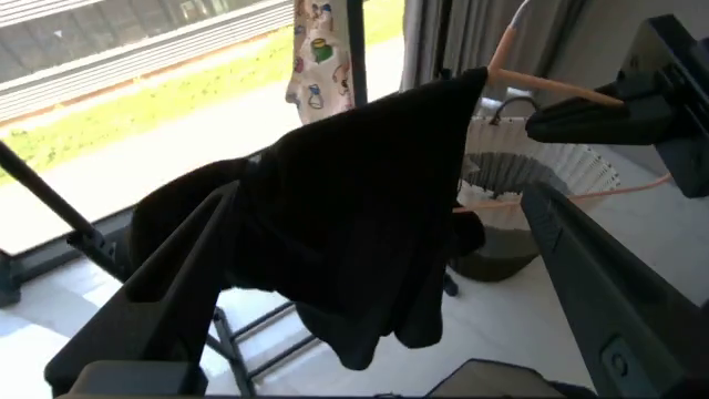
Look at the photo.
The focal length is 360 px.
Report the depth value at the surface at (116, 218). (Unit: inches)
Approx. 44.3 inches

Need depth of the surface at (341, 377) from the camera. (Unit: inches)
Approx. 36.0 inches

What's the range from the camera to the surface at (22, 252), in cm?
Approx. 101.6 centimeters

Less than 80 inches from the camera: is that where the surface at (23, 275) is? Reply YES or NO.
YES

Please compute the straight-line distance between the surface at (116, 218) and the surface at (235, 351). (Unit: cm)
Approx. 58.8 centimeters

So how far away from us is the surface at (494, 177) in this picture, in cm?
Approx. 107.0 centimeters

